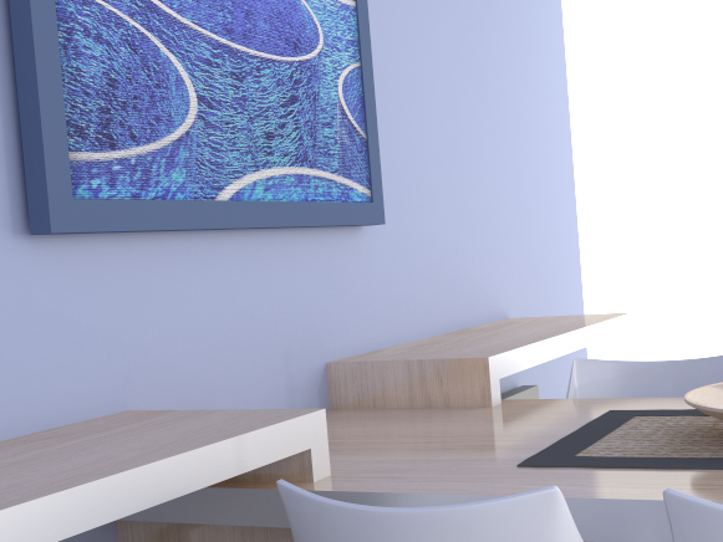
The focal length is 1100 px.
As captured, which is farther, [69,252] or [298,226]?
[298,226]

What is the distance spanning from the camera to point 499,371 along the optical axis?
2.73 m

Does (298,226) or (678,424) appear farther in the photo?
(298,226)

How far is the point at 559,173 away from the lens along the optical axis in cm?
461

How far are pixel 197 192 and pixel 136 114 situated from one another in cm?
23

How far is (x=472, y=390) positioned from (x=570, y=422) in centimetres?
39

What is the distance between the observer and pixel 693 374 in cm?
281

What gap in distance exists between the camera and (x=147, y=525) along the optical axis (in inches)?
84.3

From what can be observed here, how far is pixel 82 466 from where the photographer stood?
1.61 meters

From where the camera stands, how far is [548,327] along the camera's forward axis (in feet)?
11.3

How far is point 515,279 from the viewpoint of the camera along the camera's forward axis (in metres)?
4.10

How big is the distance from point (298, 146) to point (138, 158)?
1.93 ft

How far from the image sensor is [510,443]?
7.09 feet

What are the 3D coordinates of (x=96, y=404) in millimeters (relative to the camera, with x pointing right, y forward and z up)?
(-508, 2155, -258)

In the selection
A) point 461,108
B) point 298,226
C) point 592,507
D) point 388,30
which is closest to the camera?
point 592,507

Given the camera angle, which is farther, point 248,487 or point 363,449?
point 363,449

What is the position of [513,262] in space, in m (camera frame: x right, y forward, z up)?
(0.57, 4.09, 0.03)

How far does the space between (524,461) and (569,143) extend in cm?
301

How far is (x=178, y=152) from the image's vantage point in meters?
2.31

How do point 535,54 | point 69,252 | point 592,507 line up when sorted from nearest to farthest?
1. point 592,507
2. point 69,252
3. point 535,54

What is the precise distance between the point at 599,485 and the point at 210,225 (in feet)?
3.47

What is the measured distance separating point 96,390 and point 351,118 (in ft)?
3.70

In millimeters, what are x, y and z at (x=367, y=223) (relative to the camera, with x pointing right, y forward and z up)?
(18, 2987, 129)
